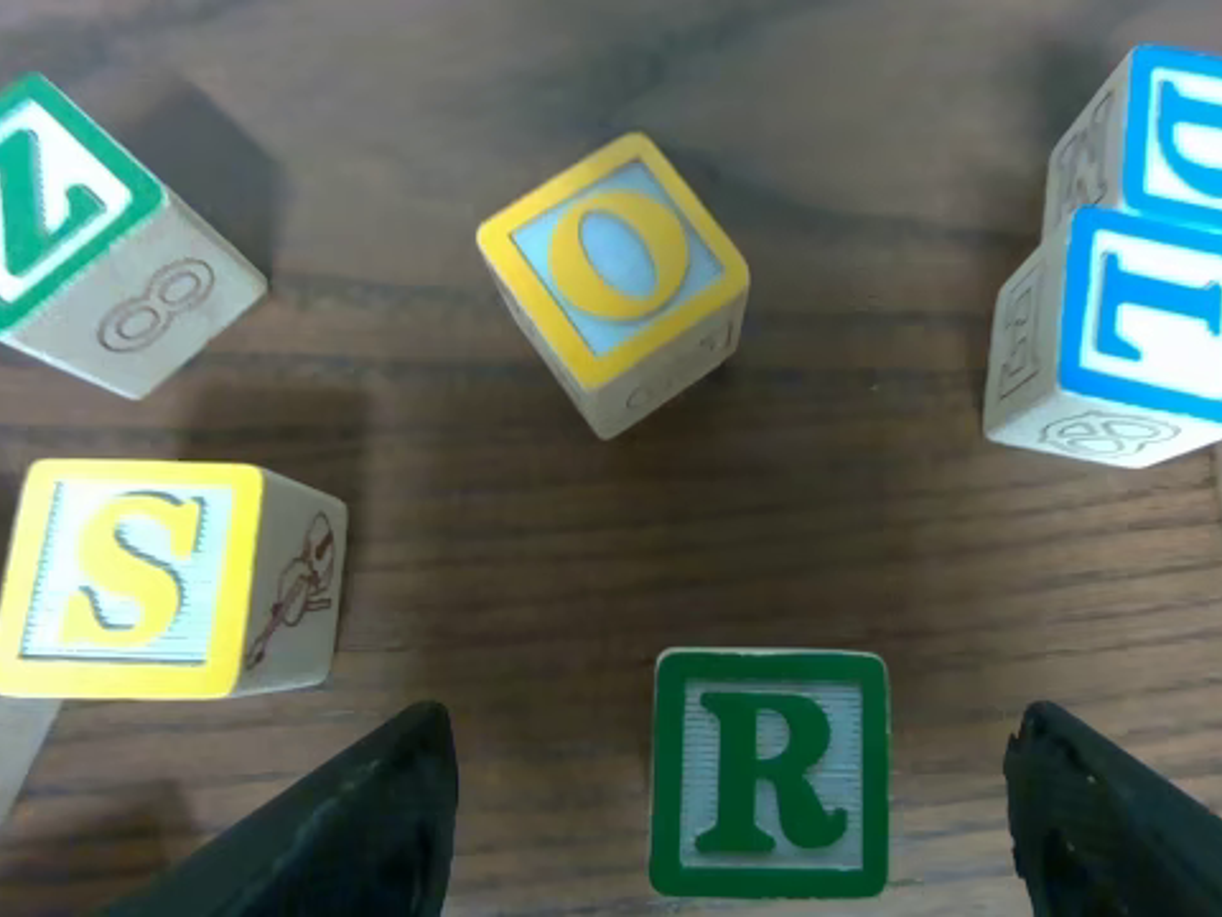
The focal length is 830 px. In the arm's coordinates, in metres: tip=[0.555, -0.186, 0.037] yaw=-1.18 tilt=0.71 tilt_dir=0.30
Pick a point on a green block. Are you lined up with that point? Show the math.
Green block: pixel (767, 714)
Where the gripper would land, going straight down: (713, 745)
Error right in the image ≈ 0.007 m
Error up in the image ≈ 0.004 m
Image right, in the arm's axes = (cos(yaw), sin(yaw)) = (cos(-1.18), sin(-1.18)) = (0.381, -0.925)
Image up, in the arm's axes = (-sin(yaw), cos(yaw)) = (0.925, 0.381)
Move = error right × image right + error up × image up = 0.007 × (0.381, -0.925) + 0.004 × (0.925, 0.381) = (0.006, -0.005) m
Goal = tip + move = (0.555, -0.186) + (0.006, -0.005) = (0.561, -0.191) m
Distance to move = √(0.006² + (-0.005)²) = 0.008 m
Lined up (within 0.02 m)? 0.008 < 0.02, so yes
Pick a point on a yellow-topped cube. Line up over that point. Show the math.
Yellow-topped cube: pixel (614, 263)
Where the gripper would land, going straight down: (713, 745)
Error right in the image ≈ -0.015 m
Error up in the image ≈ 0.063 m
Image right, in the arm's axes = (cos(yaw), sin(yaw)) = (cos(-1.18), sin(-1.18)) = (0.381, -0.925)
Image up, in the arm's axes = (-sin(yaw), cos(yaw)) = (0.925, 0.381)
Move = error right × image right + error up × image up = -0.015 × (0.381, -0.925) + 0.063 × (0.925, 0.381) = (0.053, 0.038) m
Goal = tip + move = (0.555, -0.186) + (0.053, 0.038) = (0.608, -0.148) m
Distance to move = √(0.053² + 0.038²) = 0.065 m
Lined up before moving (within 0.02 m)? 0.065 ≥ 0.02, so no
